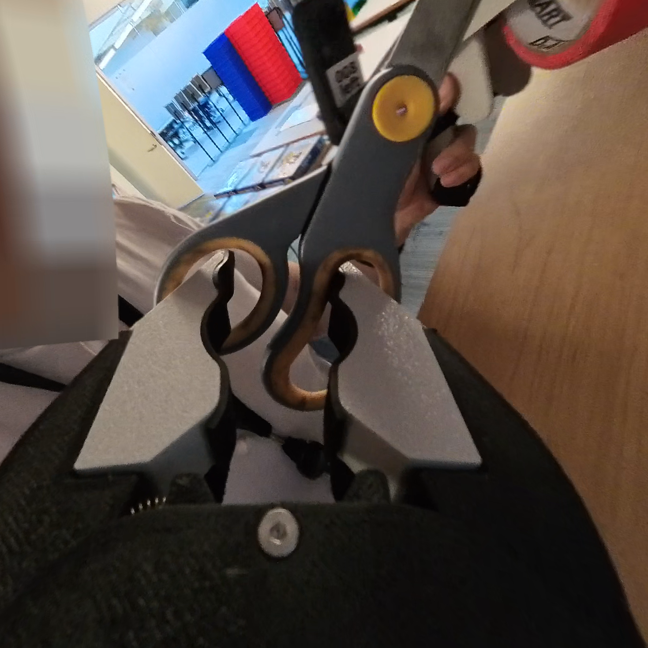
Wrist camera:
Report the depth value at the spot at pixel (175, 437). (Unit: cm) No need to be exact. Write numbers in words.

seven centimetres

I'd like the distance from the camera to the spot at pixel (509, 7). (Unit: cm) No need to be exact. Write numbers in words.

eighteen centimetres

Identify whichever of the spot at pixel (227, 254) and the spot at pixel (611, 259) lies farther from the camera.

the spot at pixel (611, 259)

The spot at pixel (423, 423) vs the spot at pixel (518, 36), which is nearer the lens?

the spot at pixel (423, 423)

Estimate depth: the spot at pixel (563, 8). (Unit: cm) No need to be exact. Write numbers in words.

seventeen centimetres

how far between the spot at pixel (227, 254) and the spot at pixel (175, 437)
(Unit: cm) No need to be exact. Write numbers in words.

seven centimetres

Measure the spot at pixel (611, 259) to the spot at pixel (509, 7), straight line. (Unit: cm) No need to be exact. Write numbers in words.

seventeen centimetres

